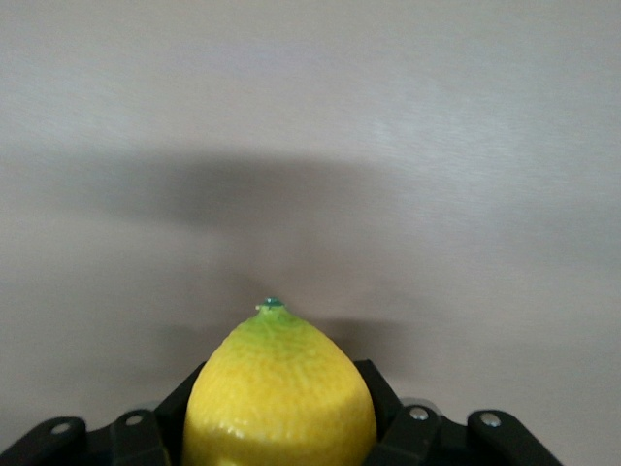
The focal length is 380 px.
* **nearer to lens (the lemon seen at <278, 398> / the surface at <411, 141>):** The lemon seen at <278, 398>.
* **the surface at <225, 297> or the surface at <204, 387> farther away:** The surface at <225, 297>.
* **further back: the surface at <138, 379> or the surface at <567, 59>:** The surface at <138, 379>.
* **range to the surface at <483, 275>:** 18 centimeters.
